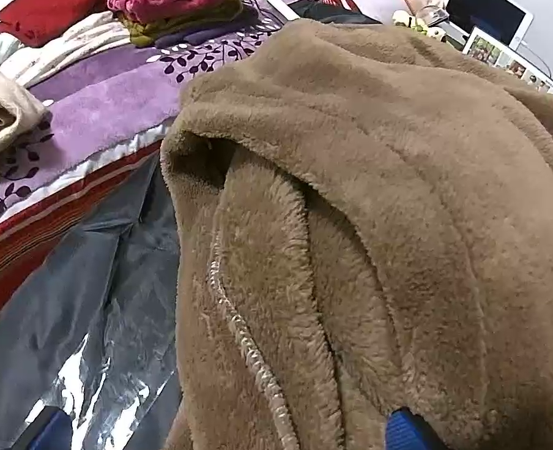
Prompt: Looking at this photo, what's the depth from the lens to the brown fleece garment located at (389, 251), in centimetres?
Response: 9.4 cm

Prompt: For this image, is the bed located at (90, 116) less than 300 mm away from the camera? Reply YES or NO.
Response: NO

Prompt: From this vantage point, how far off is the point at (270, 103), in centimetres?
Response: 14.9 cm

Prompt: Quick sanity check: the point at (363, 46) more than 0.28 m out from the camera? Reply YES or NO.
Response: NO

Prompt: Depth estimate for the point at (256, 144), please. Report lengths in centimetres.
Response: 13.8 cm

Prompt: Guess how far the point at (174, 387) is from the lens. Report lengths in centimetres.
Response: 15.0 cm

